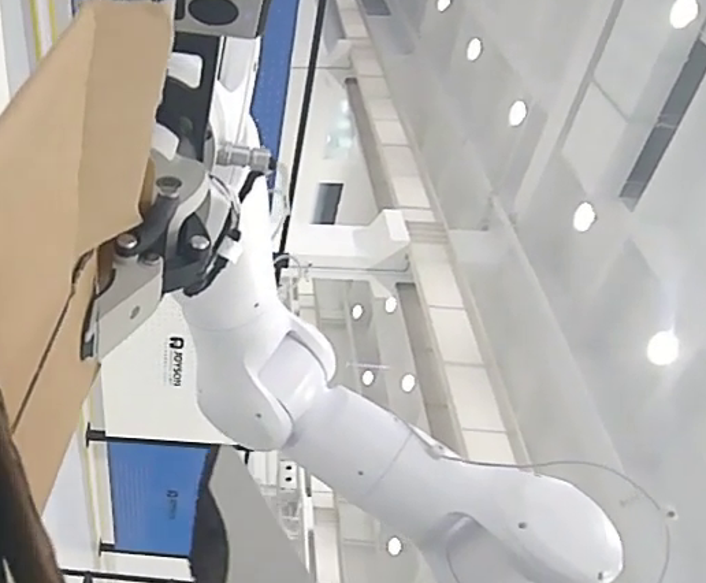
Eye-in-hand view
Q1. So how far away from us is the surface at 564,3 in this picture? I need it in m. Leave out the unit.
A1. 6.23

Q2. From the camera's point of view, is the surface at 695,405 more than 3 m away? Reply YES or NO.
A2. YES

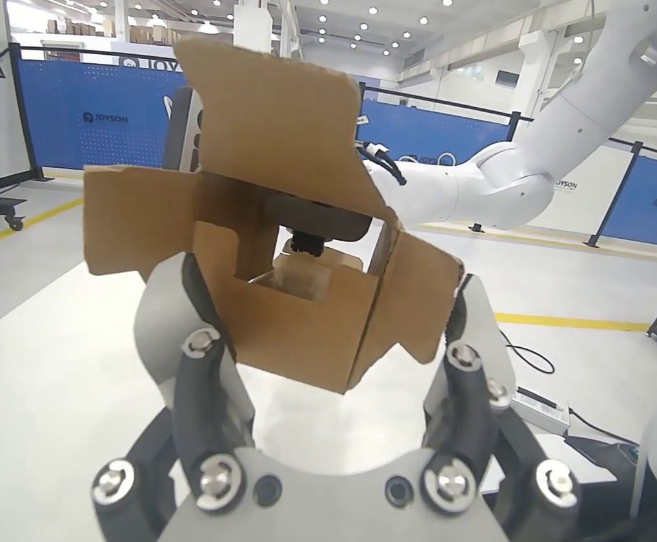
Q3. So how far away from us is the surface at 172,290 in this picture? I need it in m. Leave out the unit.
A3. 0.10

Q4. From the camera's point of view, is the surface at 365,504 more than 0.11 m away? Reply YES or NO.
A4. NO

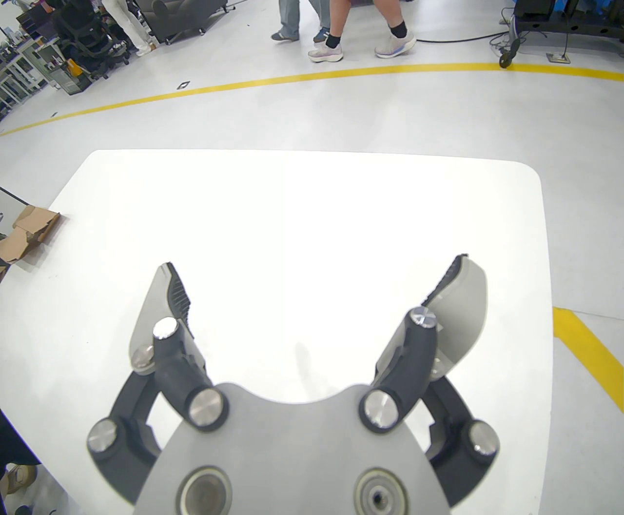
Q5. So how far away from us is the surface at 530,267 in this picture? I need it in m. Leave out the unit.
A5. 0.24

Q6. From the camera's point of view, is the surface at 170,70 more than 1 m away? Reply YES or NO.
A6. YES

